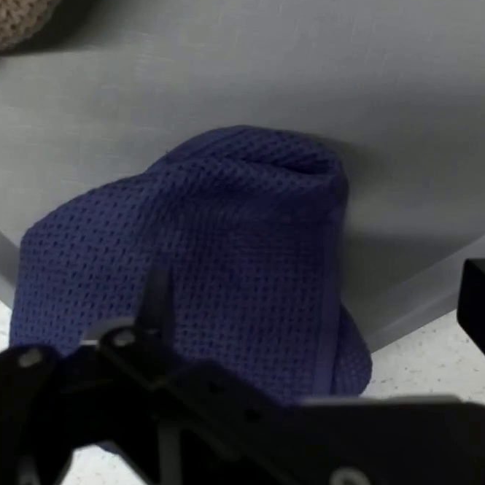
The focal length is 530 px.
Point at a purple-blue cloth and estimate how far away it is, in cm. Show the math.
Pixel: (227, 216)
Edges: (26, 232), (338, 274)
Span in the image = √((338 − 26)² + (274 − 232)²) = 315 px
True span ≈ 14.0 cm
Depth = focal length × true span / span in the image = 530 × 14.0 / 315 = 23.6 cm
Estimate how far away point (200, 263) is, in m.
0.231
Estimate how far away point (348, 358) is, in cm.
22.3
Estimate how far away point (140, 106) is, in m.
0.240
